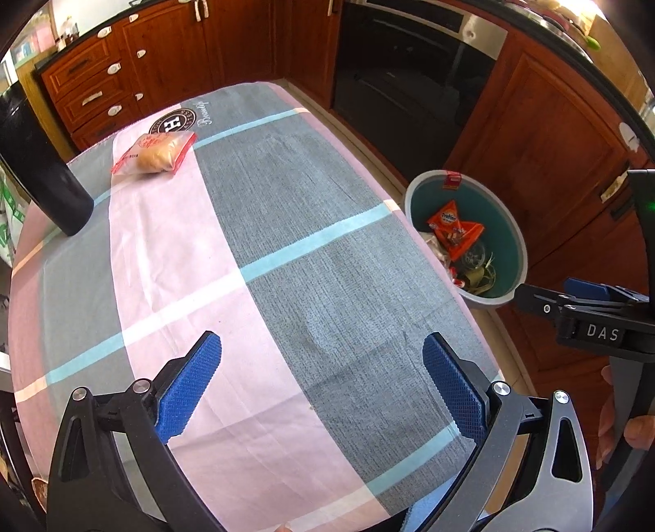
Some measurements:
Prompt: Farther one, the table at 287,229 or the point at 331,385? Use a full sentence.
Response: Of the table at 287,229 and the point at 331,385, the camera is farther from the table at 287,229.

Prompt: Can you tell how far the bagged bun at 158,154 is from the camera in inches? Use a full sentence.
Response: Looking through the camera, the bagged bun at 158,154 is about 9.3 inches away.

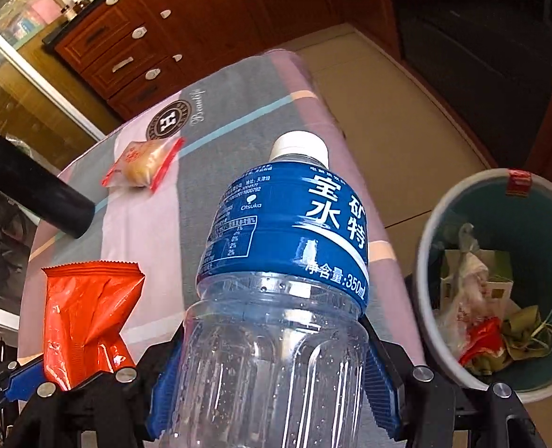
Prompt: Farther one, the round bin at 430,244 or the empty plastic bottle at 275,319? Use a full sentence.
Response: Of the round bin at 430,244 and the empty plastic bottle at 275,319, the camera is farther from the round bin.

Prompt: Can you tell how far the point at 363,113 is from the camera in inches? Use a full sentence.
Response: Looking through the camera, the point at 363,113 is about 35.9 inches away.

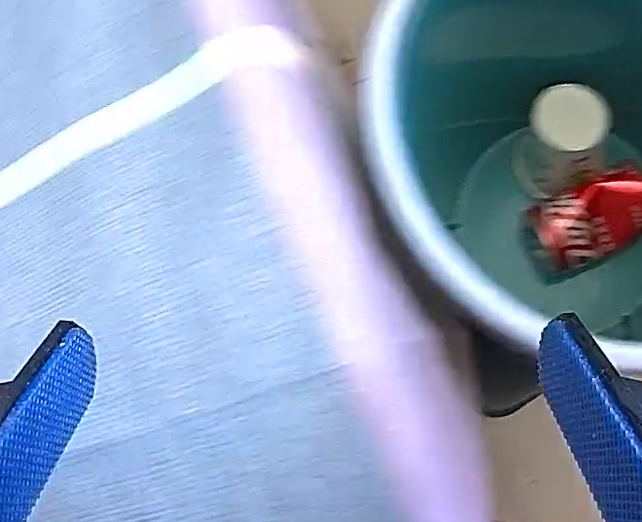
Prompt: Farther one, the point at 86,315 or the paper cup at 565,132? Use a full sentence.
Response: Of the point at 86,315 and the paper cup at 565,132, the camera is farther from the paper cup at 565,132.

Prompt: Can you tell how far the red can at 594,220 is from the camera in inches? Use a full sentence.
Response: Looking through the camera, the red can at 594,220 is about 15.5 inches away.

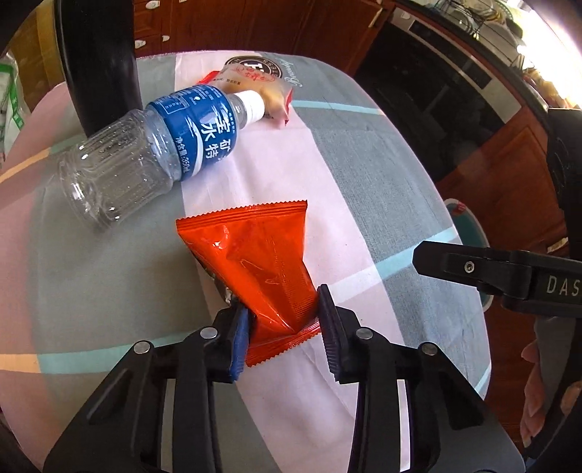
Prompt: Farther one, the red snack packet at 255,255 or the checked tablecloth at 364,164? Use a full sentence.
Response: Of the red snack packet at 255,255 and the checked tablecloth at 364,164, the camera is farther from the checked tablecloth.

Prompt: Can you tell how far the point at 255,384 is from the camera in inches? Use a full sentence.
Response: Looking through the camera, the point at 255,384 is about 4.6 inches away.

